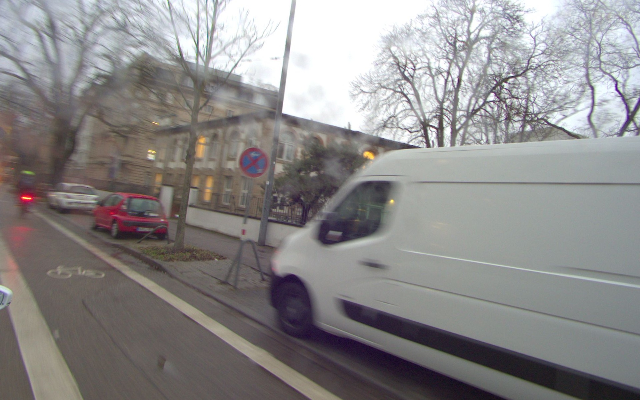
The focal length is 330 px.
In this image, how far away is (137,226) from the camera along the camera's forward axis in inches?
417

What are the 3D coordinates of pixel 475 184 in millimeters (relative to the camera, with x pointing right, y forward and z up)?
(1432, 3064, 215)

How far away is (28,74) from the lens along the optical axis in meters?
20.8

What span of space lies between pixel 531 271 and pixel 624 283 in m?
0.55

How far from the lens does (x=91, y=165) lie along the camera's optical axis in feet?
179

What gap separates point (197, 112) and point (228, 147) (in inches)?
732

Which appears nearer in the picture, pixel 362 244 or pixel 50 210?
pixel 362 244

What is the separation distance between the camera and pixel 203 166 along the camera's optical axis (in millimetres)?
29198

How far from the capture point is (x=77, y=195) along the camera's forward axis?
1646 centimetres

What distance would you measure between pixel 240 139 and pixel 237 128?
110 centimetres

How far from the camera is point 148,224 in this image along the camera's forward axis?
1090 cm

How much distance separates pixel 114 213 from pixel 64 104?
1523cm

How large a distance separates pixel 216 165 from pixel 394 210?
2620cm

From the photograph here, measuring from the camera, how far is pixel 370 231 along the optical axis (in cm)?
373

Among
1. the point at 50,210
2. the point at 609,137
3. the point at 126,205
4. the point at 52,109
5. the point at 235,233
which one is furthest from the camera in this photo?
the point at 52,109

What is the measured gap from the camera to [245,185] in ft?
83.0

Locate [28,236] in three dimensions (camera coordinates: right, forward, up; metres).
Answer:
(-7.67, 8.62, -0.69)

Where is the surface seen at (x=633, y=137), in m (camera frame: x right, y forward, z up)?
(2.35, 2.48, 0.52)

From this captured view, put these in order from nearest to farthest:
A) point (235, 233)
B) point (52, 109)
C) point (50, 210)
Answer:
point (235, 233)
point (50, 210)
point (52, 109)

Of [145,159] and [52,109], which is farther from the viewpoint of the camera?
[145,159]

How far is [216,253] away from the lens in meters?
9.05

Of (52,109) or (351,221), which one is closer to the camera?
(351,221)

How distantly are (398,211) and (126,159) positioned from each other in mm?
48488
